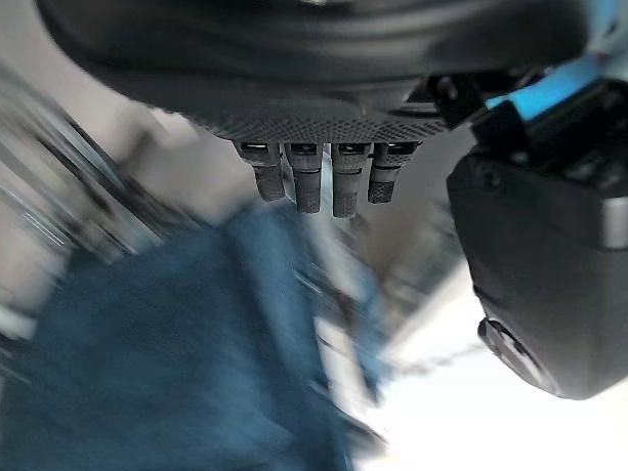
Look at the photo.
Work out how far the surface at (618, 383) is from the camera's viewpoint. In cm, please. Leave out the unit.
12.1
How far into the scene is the surface at (266, 90), counting from the camera (cm)? Leave out the unit.
6.2
Camera distance of the surface at (508, 160) (cm)? Leave out the unit.
10.0
Please estimate how far the surface at (268, 122) lies from the surface at (511, 350). In cm, please. Leave out the unit.
16.0
Give me the range from the camera to the surface at (511, 350). In cm, please. Leave out the unit.
15.2
Depth estimate for the surface at (268, 122), please. In cm, please. Leave out the unit.
7.7
How far is the surface at (527, 326) from where the picture was taken (cm)? Leave out the unit.
13.2
